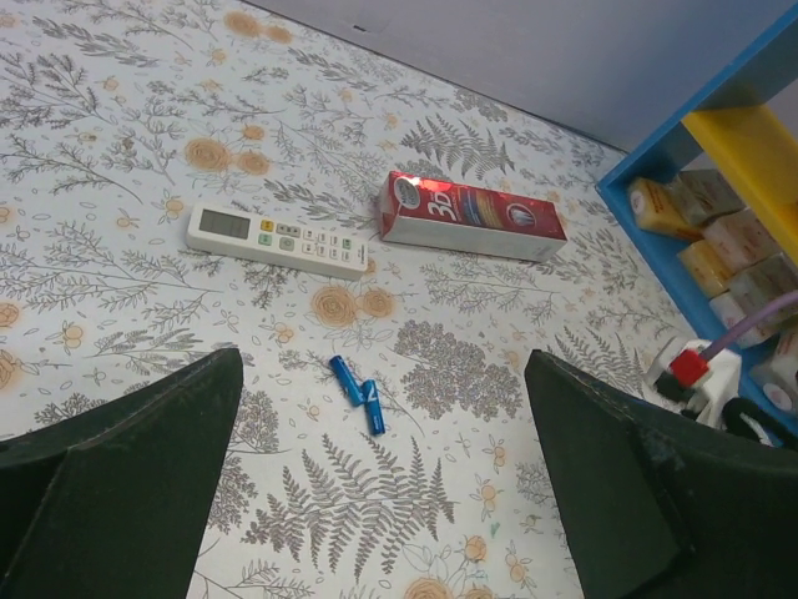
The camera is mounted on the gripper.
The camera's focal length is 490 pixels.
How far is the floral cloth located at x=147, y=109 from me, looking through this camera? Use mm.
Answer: I'd estimate 440 millimetres.
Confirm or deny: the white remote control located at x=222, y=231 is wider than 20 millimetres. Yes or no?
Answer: yes
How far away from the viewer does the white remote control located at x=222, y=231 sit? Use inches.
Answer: About 15.4 inches.
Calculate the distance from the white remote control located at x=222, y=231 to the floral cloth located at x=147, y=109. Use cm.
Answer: Close to 15.6 centimetres.
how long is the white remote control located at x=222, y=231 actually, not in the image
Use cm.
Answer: Roughly 14.7 centimetres.
